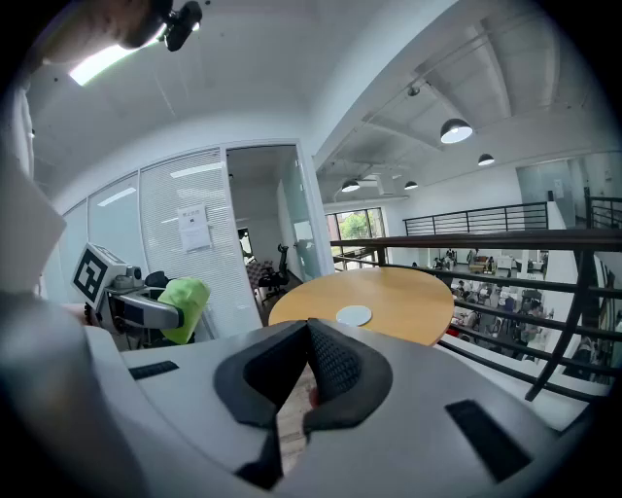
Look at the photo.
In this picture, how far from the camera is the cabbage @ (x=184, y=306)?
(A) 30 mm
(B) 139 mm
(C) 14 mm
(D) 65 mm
(B)

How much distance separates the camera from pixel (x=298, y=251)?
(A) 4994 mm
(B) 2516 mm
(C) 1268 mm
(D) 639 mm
(B)

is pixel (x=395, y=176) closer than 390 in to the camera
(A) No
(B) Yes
(B)

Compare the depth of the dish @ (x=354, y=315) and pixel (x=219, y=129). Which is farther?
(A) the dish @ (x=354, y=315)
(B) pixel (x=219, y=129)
(B)

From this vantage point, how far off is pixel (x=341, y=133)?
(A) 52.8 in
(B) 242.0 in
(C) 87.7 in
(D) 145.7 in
(A)

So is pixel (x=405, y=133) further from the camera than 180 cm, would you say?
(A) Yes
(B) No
(A)

